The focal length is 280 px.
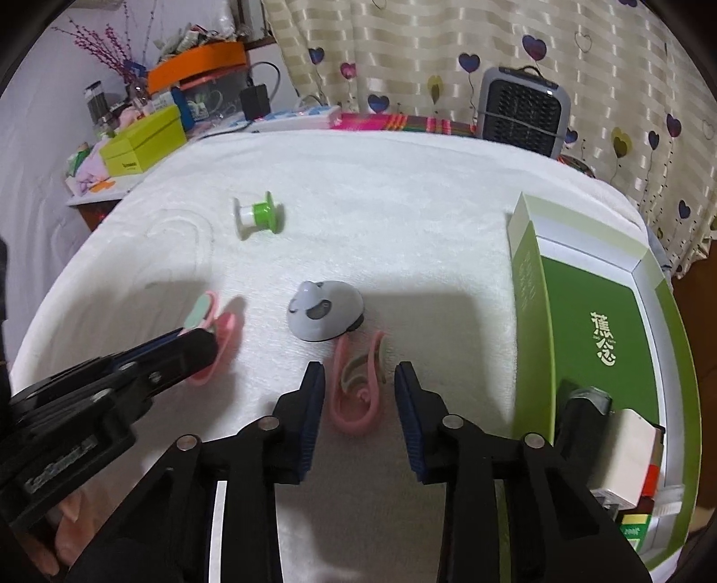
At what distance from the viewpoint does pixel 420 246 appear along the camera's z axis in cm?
18.2

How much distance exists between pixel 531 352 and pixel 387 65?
614 mm

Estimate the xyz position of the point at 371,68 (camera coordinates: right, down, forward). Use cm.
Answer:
(3.1, -49.7, 43.5)

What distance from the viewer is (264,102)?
0.386 metres

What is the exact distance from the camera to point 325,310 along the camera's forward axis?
0.427 feet

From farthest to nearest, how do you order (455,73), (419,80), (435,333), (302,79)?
1. (302,79)
2. (419,80)
3. (455,73)
4. (435,333)

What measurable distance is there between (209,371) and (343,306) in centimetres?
7.3

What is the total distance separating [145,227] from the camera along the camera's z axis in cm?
23.3

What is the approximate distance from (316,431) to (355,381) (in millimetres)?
34

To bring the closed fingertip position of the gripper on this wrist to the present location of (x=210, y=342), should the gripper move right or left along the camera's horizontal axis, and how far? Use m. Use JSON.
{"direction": "left", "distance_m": 0.070}

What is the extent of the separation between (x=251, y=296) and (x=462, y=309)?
128 mm

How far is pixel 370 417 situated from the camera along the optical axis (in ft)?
0.338

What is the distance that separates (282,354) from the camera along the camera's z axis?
14.0 cm

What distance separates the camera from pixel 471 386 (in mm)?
122

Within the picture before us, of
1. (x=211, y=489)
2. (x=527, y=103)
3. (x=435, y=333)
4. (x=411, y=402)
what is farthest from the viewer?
(x=527, y=103)

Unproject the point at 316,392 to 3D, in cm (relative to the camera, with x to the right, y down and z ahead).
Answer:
(-1.5, 3.4, 9.7)

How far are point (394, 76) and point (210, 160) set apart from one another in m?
0.429

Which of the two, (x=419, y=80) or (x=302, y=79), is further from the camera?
(x=302, y=79)

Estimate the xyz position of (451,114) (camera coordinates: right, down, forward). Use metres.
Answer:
(0.205, -0.406, 0.476)

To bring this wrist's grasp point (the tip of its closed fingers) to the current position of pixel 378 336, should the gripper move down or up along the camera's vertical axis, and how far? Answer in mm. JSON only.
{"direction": "up", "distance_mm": 20}

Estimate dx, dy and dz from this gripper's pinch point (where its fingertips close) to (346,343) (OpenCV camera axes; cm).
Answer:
(-0.6, -1.6, -0.1)

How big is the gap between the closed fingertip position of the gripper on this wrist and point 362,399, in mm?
20

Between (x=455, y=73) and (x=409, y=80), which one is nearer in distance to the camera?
(x=455, y=73)

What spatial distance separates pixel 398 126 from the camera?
37.9 cm

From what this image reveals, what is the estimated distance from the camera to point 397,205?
210 millimetres

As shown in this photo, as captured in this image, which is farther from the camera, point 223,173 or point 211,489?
point 223,173
